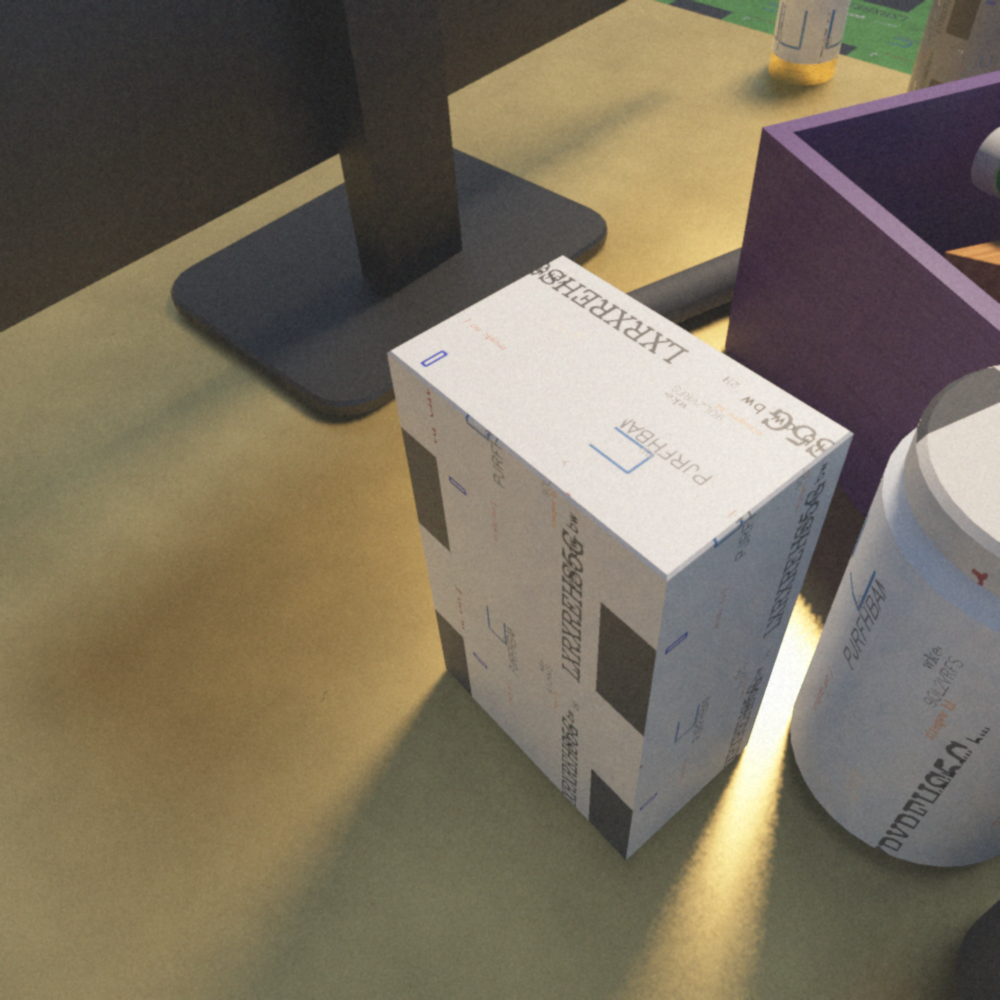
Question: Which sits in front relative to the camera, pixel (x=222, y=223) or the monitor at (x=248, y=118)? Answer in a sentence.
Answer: Of pixel (x=222, y=223) and the monitor at (x=248, y=118), the camera is closer to the monitor at (x=248, y=118).

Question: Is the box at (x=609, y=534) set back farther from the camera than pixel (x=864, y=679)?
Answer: No

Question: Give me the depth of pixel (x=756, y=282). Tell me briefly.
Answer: From the viewpoint of this photo, pixel (x=756, y=282) is 43.0cm away.

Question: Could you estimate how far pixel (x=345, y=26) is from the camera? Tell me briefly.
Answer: The camera's distance to pixel (x=345, y=26) comes out to 40.1cm.

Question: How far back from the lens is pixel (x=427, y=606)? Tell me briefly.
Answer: Pixel (x=427, y=606) is at a depth of 38.2cm.

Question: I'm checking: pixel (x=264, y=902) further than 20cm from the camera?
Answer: Yes

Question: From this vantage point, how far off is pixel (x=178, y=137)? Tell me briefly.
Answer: Pixel (x=178, y=137) lies at roughly 39.6cm from the camera.

